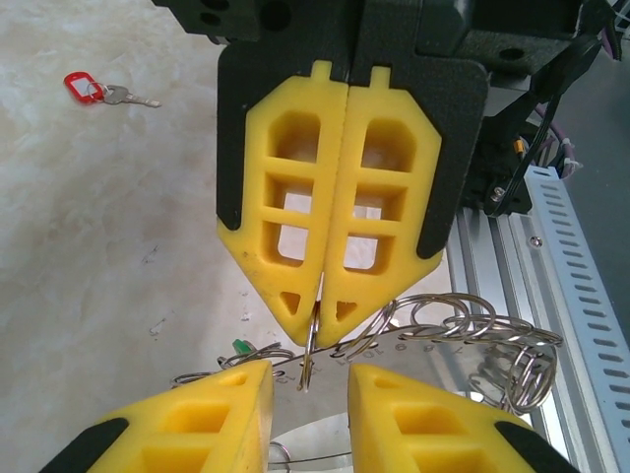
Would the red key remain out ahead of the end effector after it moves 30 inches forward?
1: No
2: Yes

1

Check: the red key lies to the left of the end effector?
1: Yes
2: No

1

